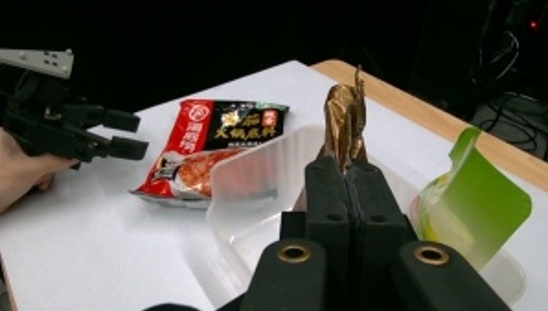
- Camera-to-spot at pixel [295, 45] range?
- 154.6 centimeters
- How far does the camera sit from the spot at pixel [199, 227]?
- 42.0 centimeters
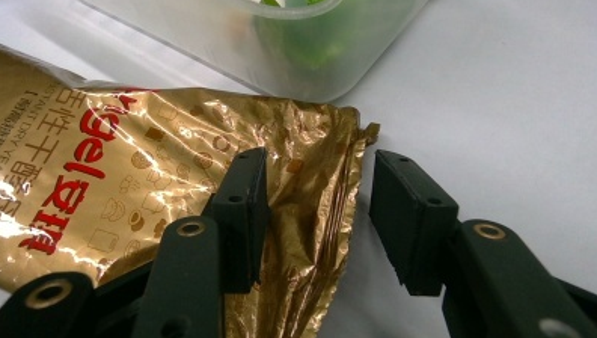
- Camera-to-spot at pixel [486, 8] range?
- 15.6 centimeters
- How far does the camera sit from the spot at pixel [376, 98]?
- 13.6 centimeters
